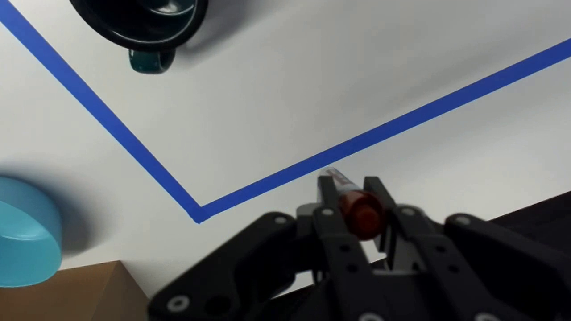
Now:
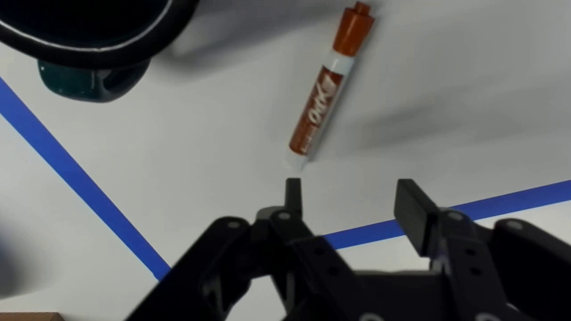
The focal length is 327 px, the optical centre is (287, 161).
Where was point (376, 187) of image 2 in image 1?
[330, 118]
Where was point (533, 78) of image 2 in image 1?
[407, 29]
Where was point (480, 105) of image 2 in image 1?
[380, 51]
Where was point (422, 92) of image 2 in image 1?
[342, 48]
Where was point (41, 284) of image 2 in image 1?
[107, 236]
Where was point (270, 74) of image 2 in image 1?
[248, 51]
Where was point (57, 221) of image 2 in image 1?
[118, 179]
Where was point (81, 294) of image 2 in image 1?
[137, 241]
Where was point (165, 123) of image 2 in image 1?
[186, 93]
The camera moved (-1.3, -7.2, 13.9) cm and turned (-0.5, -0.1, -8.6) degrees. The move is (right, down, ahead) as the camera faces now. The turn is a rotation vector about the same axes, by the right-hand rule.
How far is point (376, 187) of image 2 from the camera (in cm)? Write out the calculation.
Same point in image 1: (330, 118)
Lens distortion: small
Corrected for the turn = (330, 118) rotated by (0.5, 0.1, 8.6) degrees = (337, 122)
Disparity in y = 122 - 187 = -65 px
Pixels from centre = 122 - 161 = -39 px
Depth = (focal length * move down - pixels from centre * move ahead) / disparity = (327 * (-7.2) - (-39) * 13.9) / (-65) = (-2354.4 - (-542.1)) / (-65) = -1812.3 / (-65) = 27.9 cm
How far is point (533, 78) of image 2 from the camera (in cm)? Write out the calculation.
Same point in image 1: (407, 29)
Lens distortion: small
Corrected for the turn = (407, 29) rotated by (0.5, 0.1, 8.6) degrees = (427, 45)
Disparity in x = 427 - 533 = -106 px
Pixels from centre = 427 - 287 = 140 px
Depth = (focal length * move right - pixels from centre * move ahead) / disparity = (327 * (-1.3) - 140 * 13.9) / (-106) = (-425.1 - 1946) / (-106) = -2371.1 / (-106) = 22.4 cm
